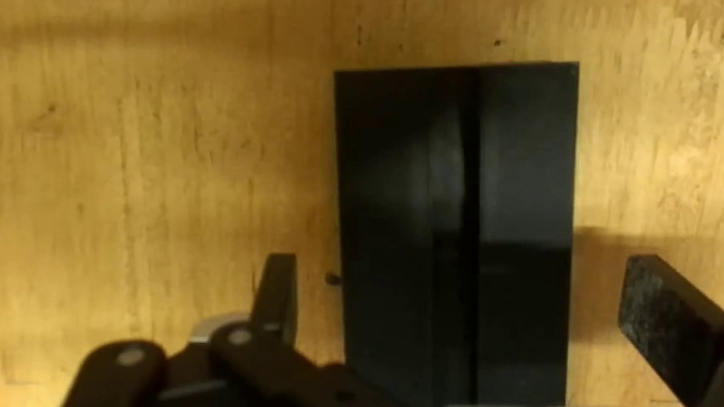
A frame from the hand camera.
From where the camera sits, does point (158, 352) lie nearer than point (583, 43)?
yes
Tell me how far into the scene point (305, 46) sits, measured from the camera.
The z-distance from the camera to point (305, 46) is 16.8 centimetres.
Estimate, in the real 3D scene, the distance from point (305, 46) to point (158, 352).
Taking depth into account, point (305, 46) and point (158, 352) are 9.5 centimetres apart.
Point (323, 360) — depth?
From the lens, point (323, 360) is about 18.9 centimetres away.
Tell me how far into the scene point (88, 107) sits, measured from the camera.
The picture puts point (88, 107) at a depth of 16.9 centimetres.
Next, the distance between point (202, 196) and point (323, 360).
The 3D distance between point (202, 196) and point (323, 360) comes to 6.3 centimetres.
